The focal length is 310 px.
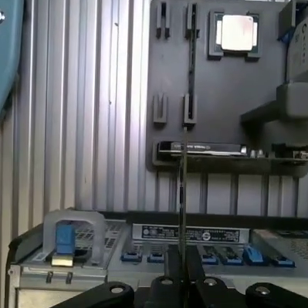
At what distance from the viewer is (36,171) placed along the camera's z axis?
387mm

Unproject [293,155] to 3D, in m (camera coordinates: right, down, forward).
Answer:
(0.145, 0.002, 0.315)

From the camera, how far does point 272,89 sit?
1.240 feet

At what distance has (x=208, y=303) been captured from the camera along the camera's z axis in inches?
3.50

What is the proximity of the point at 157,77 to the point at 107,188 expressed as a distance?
15.4 centimetres

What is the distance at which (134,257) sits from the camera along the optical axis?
0.784ft

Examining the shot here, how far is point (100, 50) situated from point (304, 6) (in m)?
0.243

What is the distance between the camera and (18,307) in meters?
0.218

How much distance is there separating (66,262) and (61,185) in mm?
177

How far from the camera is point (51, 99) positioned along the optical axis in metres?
0.389

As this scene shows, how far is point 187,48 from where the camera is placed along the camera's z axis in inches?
14.93

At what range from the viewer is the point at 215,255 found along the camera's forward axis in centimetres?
25.4

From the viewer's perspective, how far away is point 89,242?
0.885ft

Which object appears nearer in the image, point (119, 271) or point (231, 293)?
point (231, 293)

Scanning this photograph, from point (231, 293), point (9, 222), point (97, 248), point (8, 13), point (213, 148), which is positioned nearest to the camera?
point (231, 293)

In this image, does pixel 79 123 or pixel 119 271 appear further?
pixel 79 123

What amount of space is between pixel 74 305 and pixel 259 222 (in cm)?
32.3

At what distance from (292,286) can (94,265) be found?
0.147 meters

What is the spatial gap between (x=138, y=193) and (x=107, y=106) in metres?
0.119

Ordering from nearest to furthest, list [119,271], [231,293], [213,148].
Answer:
[231,293]
[119,271]
[213,148]

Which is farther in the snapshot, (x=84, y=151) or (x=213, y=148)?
(x=84, y=151)

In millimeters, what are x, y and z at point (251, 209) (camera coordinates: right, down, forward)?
(126, 72, 389)

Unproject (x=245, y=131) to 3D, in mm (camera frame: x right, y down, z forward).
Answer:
(113, -29, 377)
